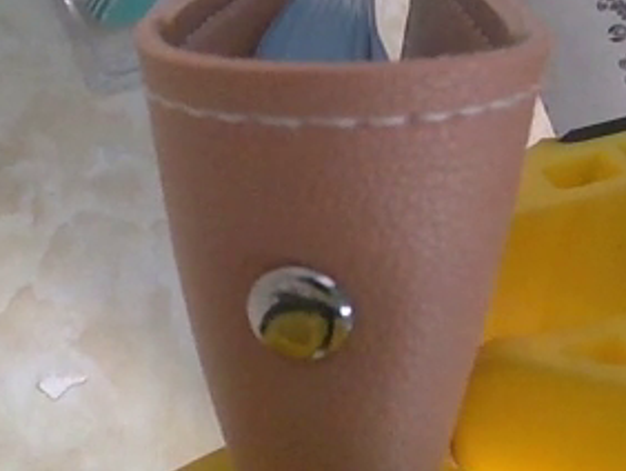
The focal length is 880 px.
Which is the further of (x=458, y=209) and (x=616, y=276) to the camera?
(x=616, y=276)

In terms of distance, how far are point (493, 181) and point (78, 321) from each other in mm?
234

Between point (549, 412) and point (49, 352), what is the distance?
0.664ft

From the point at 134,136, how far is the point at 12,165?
0.169 ft

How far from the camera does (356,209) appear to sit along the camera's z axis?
0.172ft

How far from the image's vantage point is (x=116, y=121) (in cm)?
30.1

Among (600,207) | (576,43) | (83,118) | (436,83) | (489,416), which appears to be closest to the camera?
(436,83)

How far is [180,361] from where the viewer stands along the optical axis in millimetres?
300

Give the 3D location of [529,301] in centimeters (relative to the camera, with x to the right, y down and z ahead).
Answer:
(3.1, 0.9, 12.5)

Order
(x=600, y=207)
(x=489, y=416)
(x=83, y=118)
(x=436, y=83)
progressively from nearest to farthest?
(x=436, y=83)
(x=489, y=416)
(x=600, y=207)
(x=83, y=118)

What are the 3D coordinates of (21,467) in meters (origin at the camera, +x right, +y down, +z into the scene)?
(-0.081, 0.064, 0.247)

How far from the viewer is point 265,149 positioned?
5.2cm

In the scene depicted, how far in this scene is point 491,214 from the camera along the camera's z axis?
57 mm

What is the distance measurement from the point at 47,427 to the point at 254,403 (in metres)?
0.213

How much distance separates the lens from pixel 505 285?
4.84 inches

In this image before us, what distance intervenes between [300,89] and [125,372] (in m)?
0.244

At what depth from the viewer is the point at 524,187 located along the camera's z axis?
0.125 meters

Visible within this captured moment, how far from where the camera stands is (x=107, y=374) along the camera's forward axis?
276 millimetres

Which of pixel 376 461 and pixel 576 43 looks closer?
pixel 376 461

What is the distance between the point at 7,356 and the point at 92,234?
0.050 meters

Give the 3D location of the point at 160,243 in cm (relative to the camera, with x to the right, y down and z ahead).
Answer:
(-5.2, 0.2, 30.4)

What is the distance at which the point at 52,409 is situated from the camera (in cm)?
25.8

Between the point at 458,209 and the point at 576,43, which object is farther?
the point at 576,43
